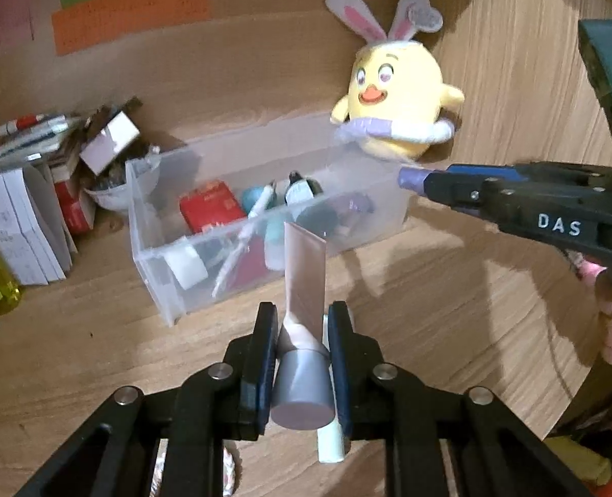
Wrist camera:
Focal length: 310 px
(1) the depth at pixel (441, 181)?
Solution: 174 mm
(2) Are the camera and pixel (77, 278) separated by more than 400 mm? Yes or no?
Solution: no
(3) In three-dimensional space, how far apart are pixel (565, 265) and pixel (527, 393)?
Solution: 190 mm
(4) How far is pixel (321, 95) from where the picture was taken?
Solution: 456 mm
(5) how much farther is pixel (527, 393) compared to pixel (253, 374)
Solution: 100 mm
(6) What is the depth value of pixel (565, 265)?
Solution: 275 mm
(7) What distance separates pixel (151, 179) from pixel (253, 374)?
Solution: 292 mm
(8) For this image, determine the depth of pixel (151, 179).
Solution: 304 mm
